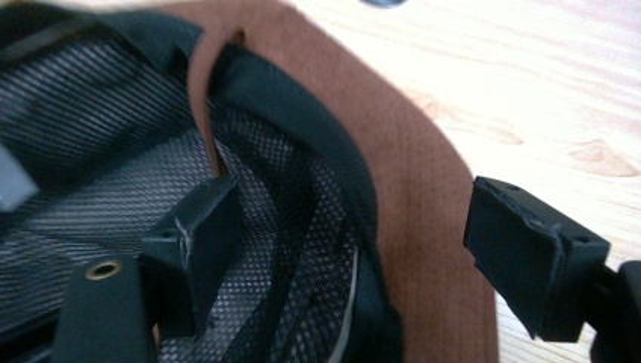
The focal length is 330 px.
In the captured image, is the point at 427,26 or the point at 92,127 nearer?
the point at 92,127

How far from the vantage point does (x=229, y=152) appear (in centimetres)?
18.1

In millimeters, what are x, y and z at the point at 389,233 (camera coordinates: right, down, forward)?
(34, 25, 159)

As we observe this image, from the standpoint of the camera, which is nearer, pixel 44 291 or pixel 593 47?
pixel 44 291

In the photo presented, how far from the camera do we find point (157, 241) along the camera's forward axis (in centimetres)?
6.6

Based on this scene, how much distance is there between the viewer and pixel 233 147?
18.1 centimetres

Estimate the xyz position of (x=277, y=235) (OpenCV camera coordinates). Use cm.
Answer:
(-2.1, 2.7, 16.6)

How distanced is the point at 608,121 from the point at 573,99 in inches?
0.97

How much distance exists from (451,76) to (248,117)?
14.0 cm

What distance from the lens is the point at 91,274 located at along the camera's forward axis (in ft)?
0.21

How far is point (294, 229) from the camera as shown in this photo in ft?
0.54

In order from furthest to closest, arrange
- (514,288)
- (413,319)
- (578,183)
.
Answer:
(578,183) → (413,319) → (514,288)

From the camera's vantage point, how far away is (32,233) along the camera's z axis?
0.545 ft

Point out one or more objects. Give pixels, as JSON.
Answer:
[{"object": "brim", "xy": [422, 174]}]

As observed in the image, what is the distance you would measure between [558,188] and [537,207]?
0.14 metres

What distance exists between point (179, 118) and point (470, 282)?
0.17m

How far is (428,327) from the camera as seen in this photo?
135 millimetres

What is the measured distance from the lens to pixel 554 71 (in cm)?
22.8
